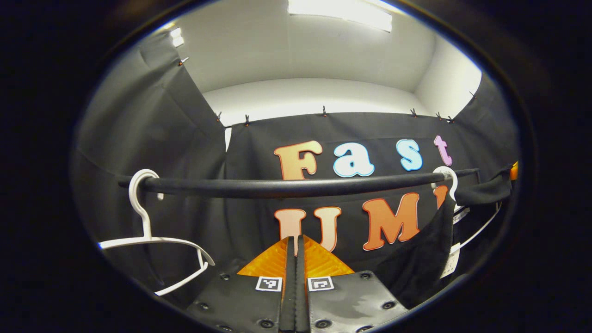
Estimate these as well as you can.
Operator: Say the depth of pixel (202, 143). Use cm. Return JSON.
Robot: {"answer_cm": 64.3}
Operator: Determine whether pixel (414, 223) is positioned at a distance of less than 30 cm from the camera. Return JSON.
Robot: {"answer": false}
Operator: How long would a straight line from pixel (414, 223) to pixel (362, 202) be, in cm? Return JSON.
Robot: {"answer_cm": 35.3}
